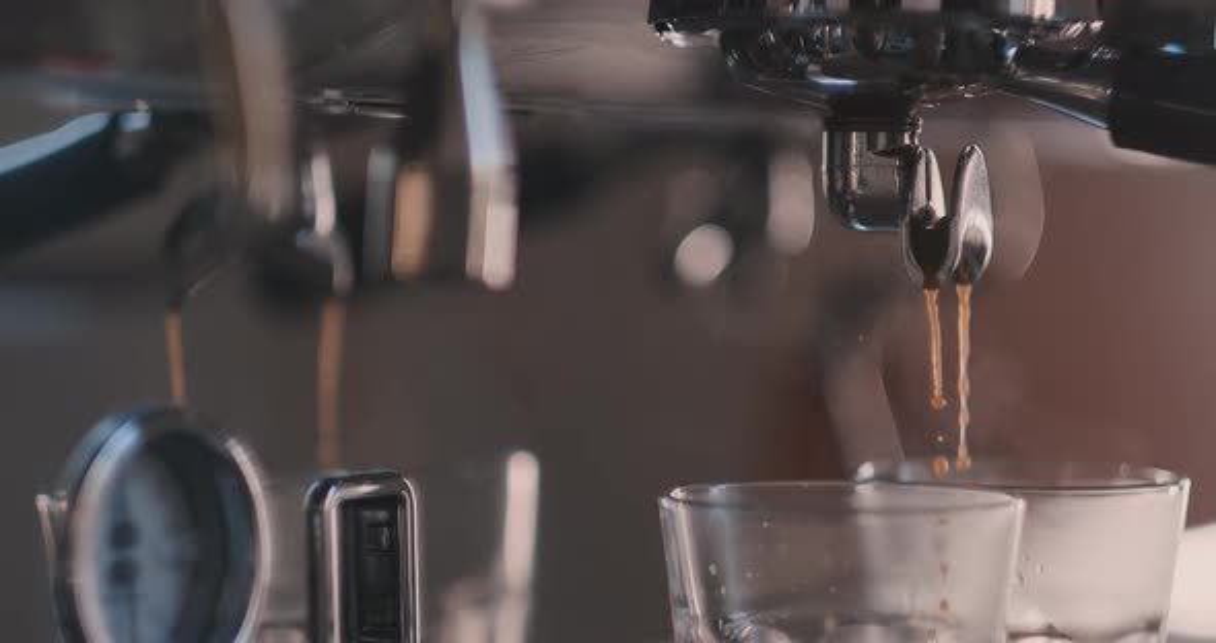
What's the biggest dimension of the glass rim at pixel (841, 493) in m?
About 0.062 meters, I think.
What's the range from the camera to the glass rim at pixel (841, 493) in m?
0.490 meters from the camera.
